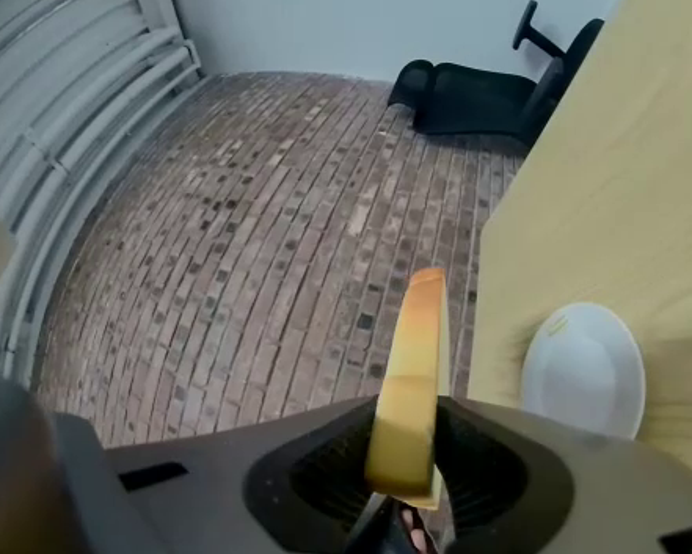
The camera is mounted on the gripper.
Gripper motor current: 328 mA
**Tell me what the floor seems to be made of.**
Brick or brick-patterned tiles

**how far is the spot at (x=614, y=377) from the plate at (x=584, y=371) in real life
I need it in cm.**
3.4 cm

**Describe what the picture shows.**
A gripper holds a yellow and orange wedge-like item above a brick-patterned floor, beside a pale yellow table with a white plate on it and a black chair in the background.

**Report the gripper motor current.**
The gripper motor current is 328 mA.

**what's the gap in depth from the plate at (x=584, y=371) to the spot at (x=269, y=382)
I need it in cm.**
49.4 cm

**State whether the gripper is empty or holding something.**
The gripper is holding something.

